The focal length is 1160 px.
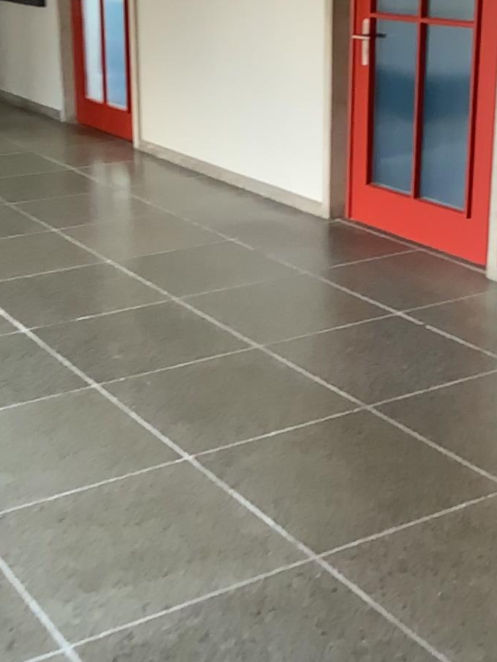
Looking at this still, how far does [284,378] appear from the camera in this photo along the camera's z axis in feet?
13.8

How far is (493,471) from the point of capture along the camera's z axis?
349 centimetres

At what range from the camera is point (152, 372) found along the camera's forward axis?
4.25 m

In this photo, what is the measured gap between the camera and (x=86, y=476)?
138 inches

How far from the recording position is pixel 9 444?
370cm

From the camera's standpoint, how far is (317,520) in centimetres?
325

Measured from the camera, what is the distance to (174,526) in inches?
127
